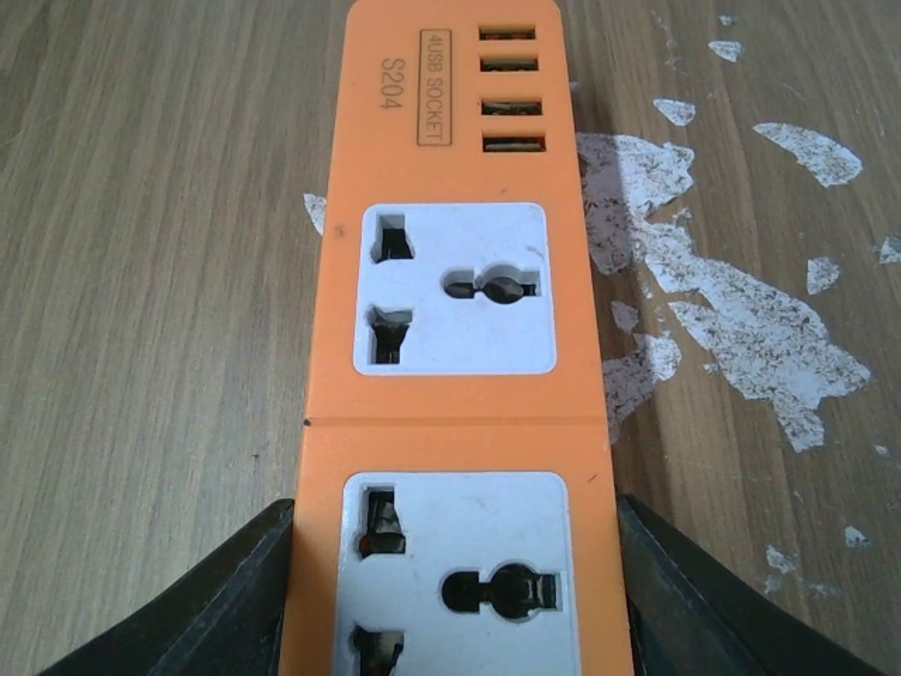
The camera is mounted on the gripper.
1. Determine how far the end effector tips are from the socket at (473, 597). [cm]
~1.6 centimeters
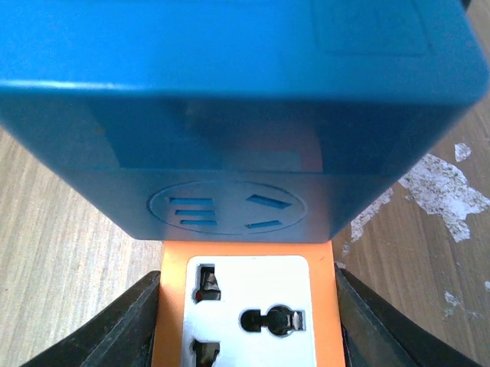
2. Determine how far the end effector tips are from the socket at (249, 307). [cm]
~1.6 centimeters
